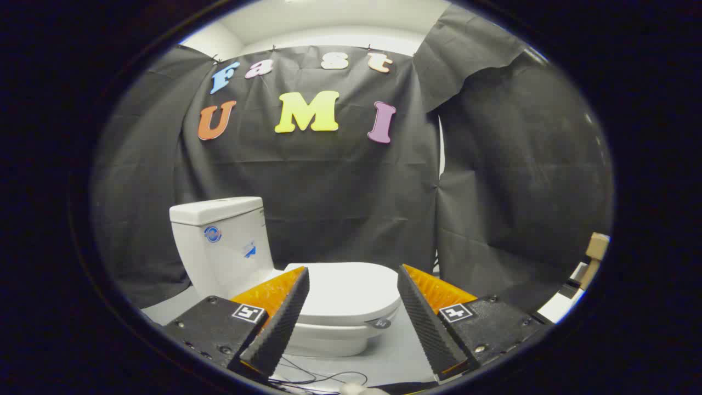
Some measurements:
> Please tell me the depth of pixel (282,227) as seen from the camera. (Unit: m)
About 1.090 metres.
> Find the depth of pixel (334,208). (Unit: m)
Roughly 1.096 metres.
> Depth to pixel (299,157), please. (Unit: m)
About 0.981 metres.
